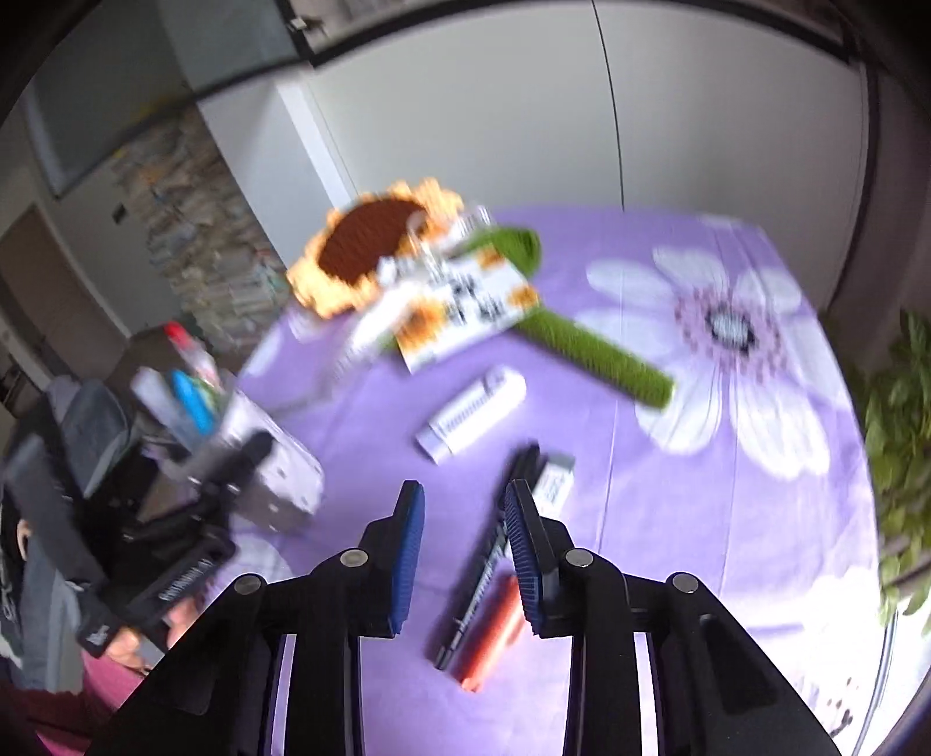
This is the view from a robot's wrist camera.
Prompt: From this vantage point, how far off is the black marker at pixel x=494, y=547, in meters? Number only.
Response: 0.175

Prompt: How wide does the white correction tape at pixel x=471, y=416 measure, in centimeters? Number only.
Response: 3.0

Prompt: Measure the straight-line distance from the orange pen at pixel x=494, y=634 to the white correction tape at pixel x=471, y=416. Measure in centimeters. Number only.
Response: 12.7

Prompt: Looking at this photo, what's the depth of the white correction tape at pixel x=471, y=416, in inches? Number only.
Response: 8.6

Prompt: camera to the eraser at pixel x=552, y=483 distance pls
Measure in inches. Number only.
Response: 7.2

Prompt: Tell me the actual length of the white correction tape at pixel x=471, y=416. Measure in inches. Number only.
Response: 3.1

